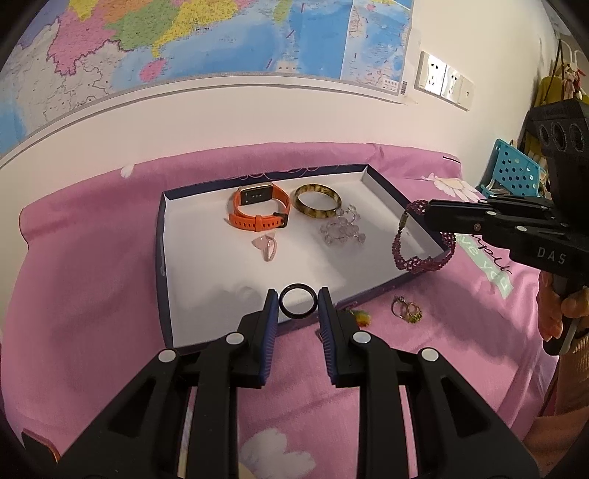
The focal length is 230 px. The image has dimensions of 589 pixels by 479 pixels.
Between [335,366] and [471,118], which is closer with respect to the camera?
[335,366]

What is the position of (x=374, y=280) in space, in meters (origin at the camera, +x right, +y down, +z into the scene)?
(0.077, 0.043, 0.214)

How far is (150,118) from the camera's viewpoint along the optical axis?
230 mm

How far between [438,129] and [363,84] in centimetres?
27.0

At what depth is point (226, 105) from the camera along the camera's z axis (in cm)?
26.5

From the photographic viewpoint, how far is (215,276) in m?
0.194

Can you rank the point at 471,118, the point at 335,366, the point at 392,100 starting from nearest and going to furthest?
the point at 335,366 < the point at 392,100 < the point at 471,118

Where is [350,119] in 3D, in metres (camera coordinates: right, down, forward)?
(0.094, -0.205, 0.350)

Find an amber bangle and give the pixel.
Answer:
(317, 201)

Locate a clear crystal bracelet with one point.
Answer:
(341, 230)

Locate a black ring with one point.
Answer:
(282,307)

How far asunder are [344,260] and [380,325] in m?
0.076

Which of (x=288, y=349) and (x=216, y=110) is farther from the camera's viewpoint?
(x=216, y=110)

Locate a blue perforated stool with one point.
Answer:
[515, 173]

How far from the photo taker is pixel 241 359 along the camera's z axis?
71 mm

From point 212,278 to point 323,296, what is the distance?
12.0 cm

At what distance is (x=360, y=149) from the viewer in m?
0.380

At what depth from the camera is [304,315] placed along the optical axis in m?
0.127

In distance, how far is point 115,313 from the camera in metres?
0.149

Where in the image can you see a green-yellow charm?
(361, 318)

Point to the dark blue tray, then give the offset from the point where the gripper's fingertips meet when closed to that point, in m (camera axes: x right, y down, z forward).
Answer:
(162, 258), offset (-0.118, -0.016, 0.044)

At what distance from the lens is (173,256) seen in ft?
0.656

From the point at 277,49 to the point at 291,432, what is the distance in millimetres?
408
